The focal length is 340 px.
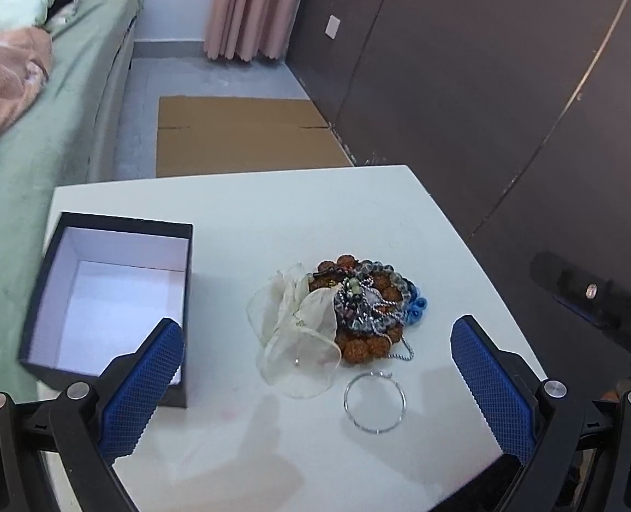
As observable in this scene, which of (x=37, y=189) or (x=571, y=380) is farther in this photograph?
(x=571, y=380)

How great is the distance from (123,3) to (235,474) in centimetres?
118.0

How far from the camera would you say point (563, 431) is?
0.05 meters

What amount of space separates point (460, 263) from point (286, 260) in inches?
7.82

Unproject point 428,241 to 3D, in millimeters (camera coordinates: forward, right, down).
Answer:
(364, 127, -15)

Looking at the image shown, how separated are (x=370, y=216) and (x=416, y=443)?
0.24 m

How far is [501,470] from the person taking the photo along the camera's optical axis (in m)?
0.21

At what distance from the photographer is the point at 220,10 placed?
1159 millimetres

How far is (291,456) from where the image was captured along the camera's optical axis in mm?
200

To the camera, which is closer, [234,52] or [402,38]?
[402,38]

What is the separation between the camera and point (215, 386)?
21.6 centimetres

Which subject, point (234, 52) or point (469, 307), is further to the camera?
point (234, 52)

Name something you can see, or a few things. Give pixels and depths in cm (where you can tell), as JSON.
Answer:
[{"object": "green bed", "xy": [59, 106], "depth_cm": 35.0}, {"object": "open black box", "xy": [108, 302], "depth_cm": 22.0}, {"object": "sheer organza pouch", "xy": [299, 335], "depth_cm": 23.5}, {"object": "thin silver bangle", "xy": [374, 401]}]

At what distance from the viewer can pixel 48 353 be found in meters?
0.16

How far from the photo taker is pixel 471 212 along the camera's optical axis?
2.493 ft

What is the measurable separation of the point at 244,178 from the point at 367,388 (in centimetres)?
24.3

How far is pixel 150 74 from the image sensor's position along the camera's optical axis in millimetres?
1245

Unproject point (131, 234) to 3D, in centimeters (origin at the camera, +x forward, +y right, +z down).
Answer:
(21.0, -12.9, -1.3)
